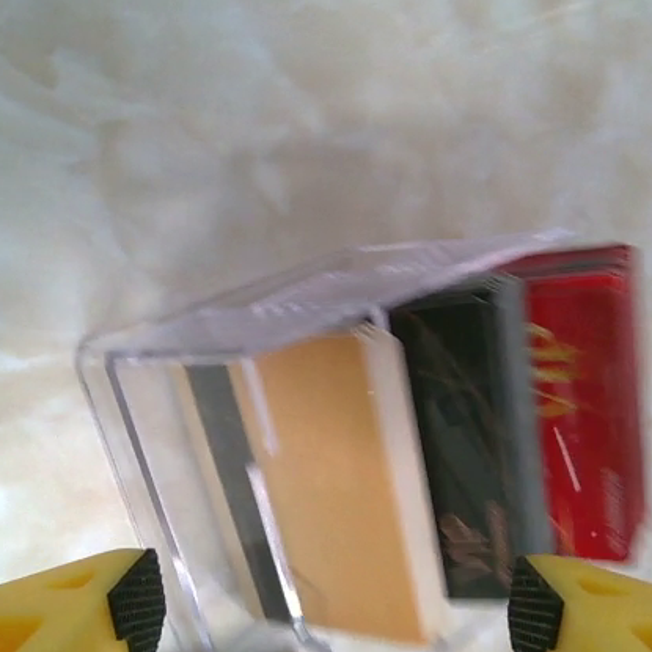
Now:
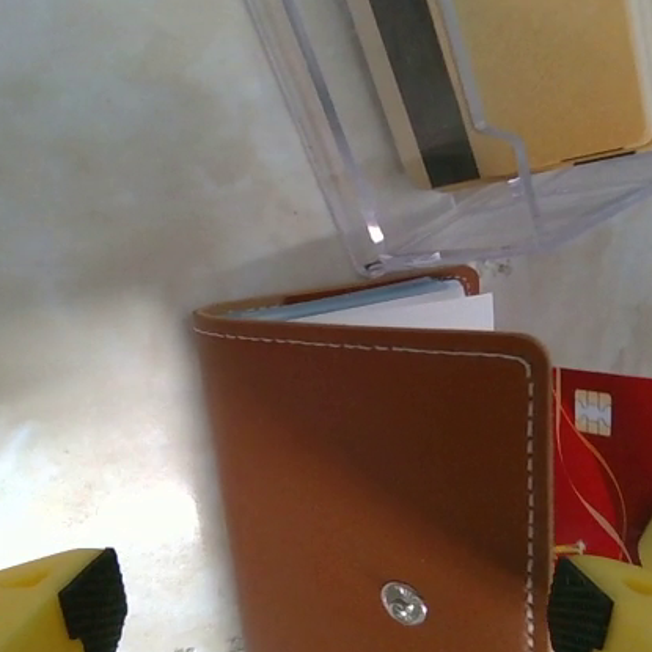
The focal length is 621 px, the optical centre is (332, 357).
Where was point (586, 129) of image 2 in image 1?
[383, 627]
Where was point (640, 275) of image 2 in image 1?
hidden
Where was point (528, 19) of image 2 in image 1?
[344, 553]
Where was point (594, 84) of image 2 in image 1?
[389, 605]
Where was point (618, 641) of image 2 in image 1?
on the gripper
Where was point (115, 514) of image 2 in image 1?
out of view
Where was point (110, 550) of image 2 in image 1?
on the gripper
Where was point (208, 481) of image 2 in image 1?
out of view
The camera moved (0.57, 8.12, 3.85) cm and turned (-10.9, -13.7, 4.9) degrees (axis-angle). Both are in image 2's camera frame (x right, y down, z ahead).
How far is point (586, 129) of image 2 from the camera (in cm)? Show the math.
Match in image 1: (383, 627)
Lens distortion: small
Corrected for the turn = (383, 627) rotated by (10.9, 13.7, -4.9) degrees = (549, 494)
Parallax in y = 494 - 129 = 365 px
Pixels from centre = 494 - 357 = 137 px
Depth = (focal length * move down - pixels from centre * move ahead) / parallax = (621 * 8.12 - 137 * 3.85) / 365 = (5042.52 - 527.45) / 365 = 4515.07 / 365 = 12.4 cm
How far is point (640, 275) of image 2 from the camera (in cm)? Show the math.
Match in image 1: hidden, so can't triangulate
Estimated depth ~ 21.5 cm
